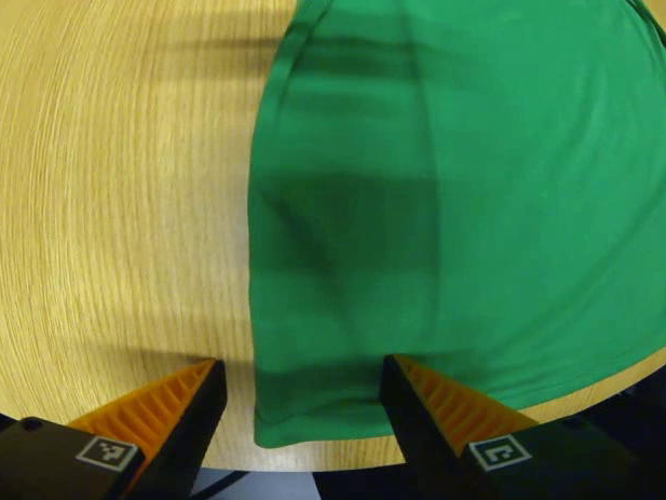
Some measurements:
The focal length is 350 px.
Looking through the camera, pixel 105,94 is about 14.1 centimeters away.
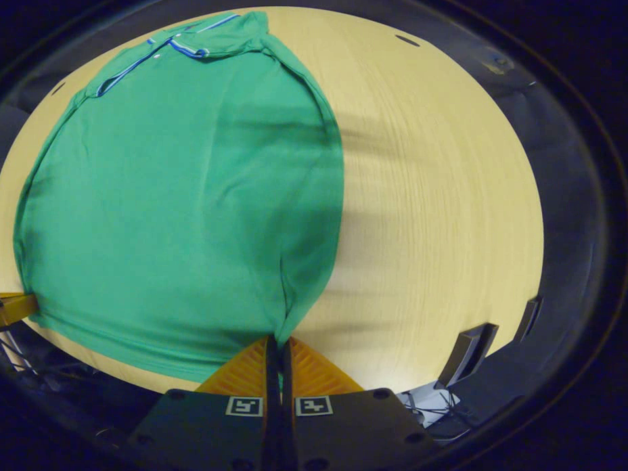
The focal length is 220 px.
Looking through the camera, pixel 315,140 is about 14.1 centimeters away.
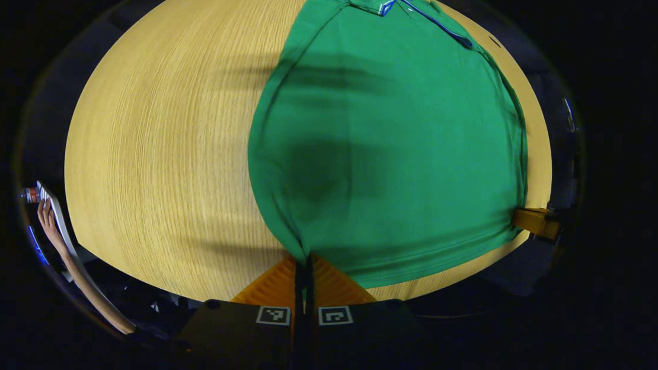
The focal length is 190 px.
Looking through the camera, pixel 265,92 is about 13.4 centimeters away.
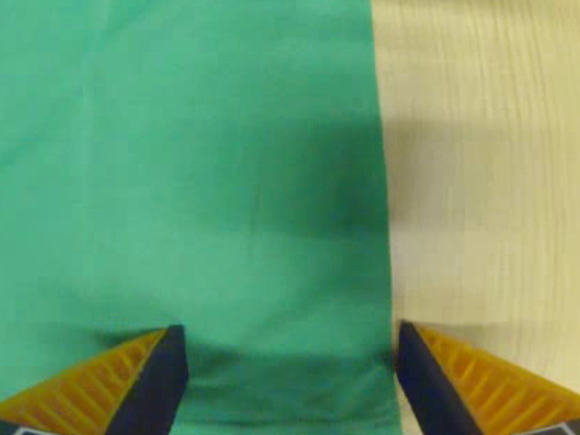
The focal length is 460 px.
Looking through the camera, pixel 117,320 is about 14.5 centimeters away.
